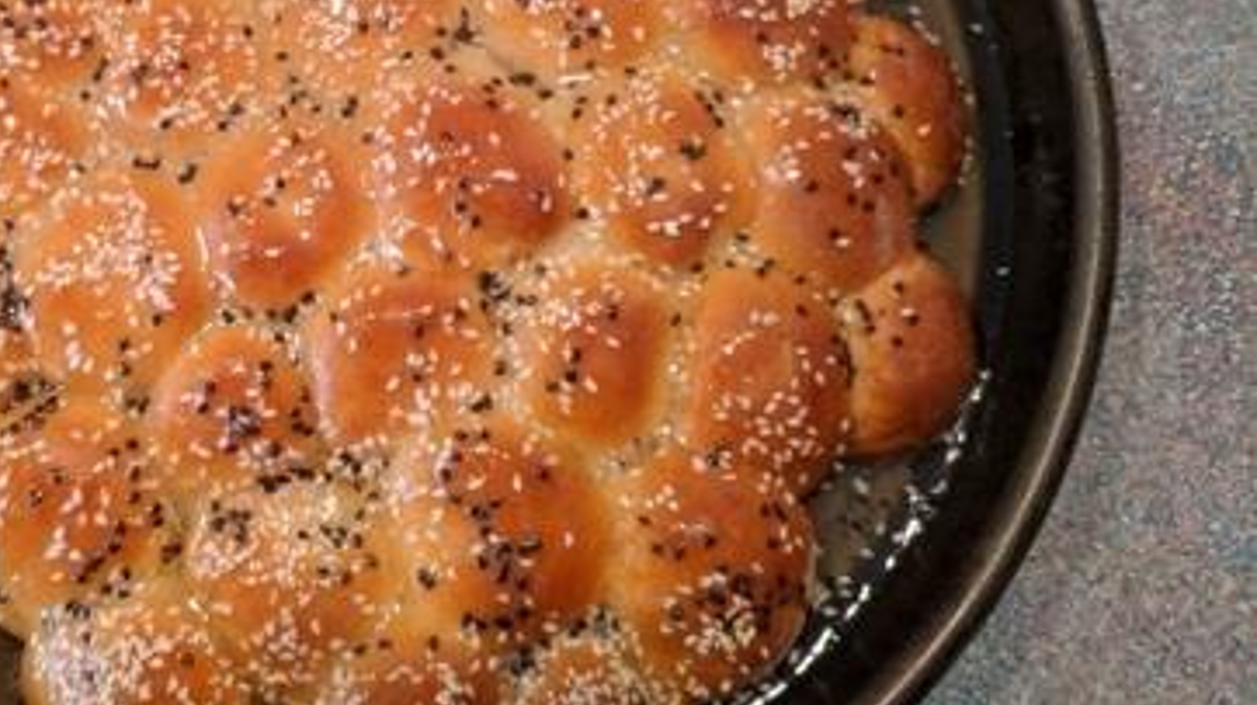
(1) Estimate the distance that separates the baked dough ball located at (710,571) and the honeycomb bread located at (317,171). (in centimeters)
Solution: Around 11.3 cm, point to point.
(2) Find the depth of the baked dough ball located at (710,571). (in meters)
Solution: Somewhere near 0.562 m.
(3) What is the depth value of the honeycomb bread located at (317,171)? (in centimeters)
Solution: Maybe 57.9 cm.
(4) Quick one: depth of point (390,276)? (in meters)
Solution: About 0.574 m from the camera.
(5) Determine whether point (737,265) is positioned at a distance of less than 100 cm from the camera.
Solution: yes
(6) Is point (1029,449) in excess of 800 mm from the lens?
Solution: no
